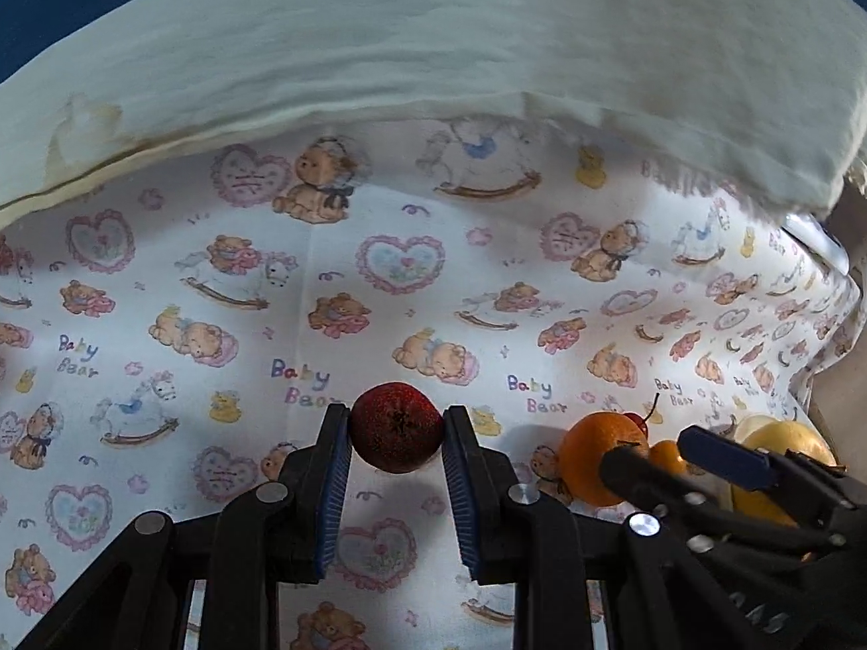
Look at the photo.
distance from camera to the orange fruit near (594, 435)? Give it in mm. roughly 171 mm
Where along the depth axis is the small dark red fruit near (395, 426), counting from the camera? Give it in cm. roughly 11.2 cm
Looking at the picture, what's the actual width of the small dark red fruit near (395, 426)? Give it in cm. roughly 2.7 cm
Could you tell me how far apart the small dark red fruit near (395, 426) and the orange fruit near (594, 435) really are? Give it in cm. roughly 11.6 cm
